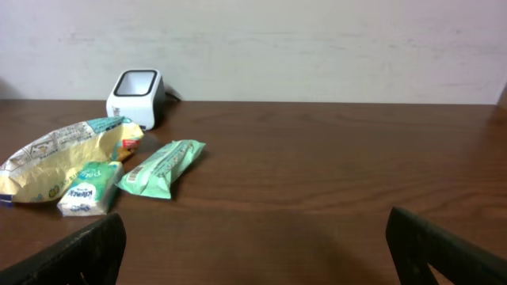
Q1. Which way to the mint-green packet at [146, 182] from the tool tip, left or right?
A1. Left.

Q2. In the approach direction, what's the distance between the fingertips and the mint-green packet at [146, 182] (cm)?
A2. ~20 cm.

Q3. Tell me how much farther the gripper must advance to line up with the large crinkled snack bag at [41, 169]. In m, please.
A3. ~0.19 m.

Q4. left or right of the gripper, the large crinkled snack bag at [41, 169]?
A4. Left.

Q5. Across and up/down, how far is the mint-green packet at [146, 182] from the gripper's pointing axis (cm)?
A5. 13 cm left / 11 cm down.

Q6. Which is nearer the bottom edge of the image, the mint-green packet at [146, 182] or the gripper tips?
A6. The gripper tips.

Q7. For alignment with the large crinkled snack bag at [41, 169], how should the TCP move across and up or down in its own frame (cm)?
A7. 25 cm left / 9 cm down.

